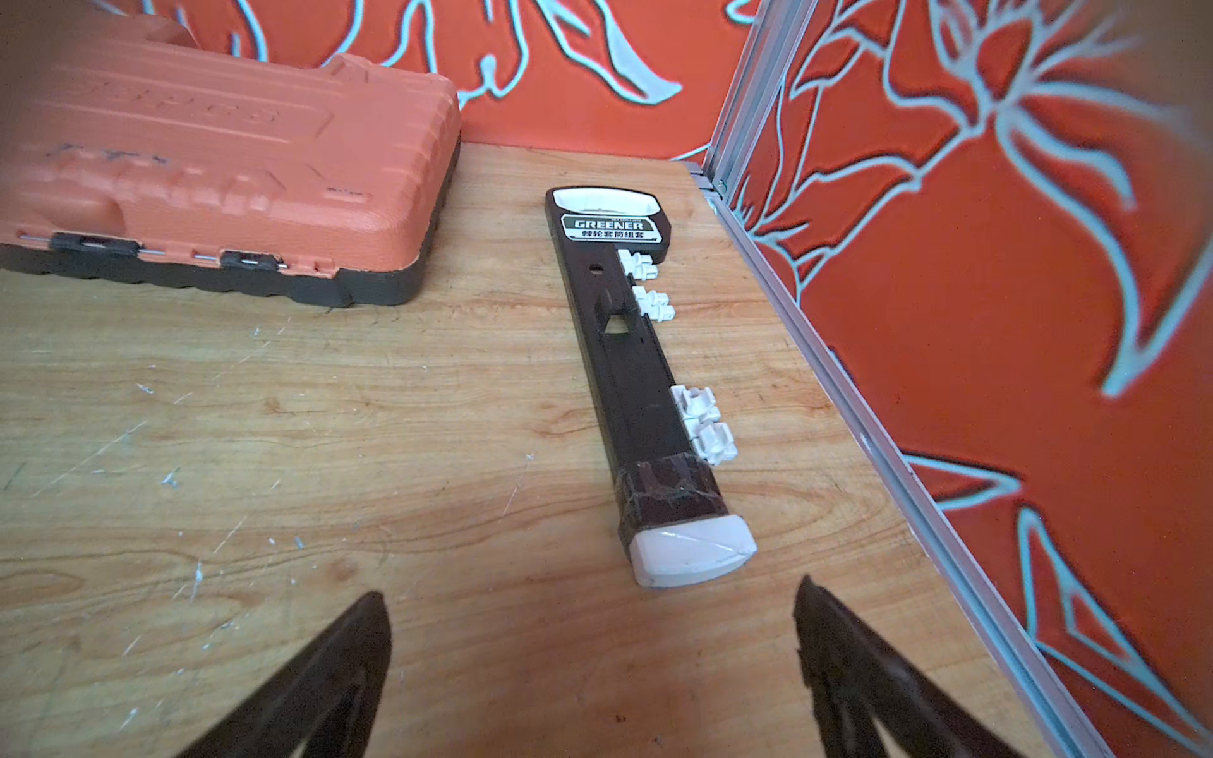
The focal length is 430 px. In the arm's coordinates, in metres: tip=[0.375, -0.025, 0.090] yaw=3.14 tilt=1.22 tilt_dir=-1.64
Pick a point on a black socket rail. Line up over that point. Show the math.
Black socket rail: at (630, 367)
Spot straight below the gripper: (558, 679)
Offset right in the picture ≈ 0.029 m
Offset up in the picture ≈ 0.130 m
Picture right, in the arm's axes = (cos(yaw), sin(yaw)) = (cos(3.14), sin(3.14)) = (-1.000, 0.002)
Picture up, in the arm's axes = (-sin(yaw), cos(yaw)) = (-0.002, -1.000)
Move = offset right * picture right + offset up * picture up = 0.029 * (-1.000, 0.002) + 0.130 * (-0.002, -1.000) = (-0.029, -0.130) m
New position = tip + move = (0.375, -0.025) + (-0.029, -0.130) = (0.346, -0.155) m
Length of the move = sqrt((-0.029)^2 + (-0.130)^2) = 0.133 m
Lined up to begin with (within 0.02 m)? 0.133 >= 0.02, so no
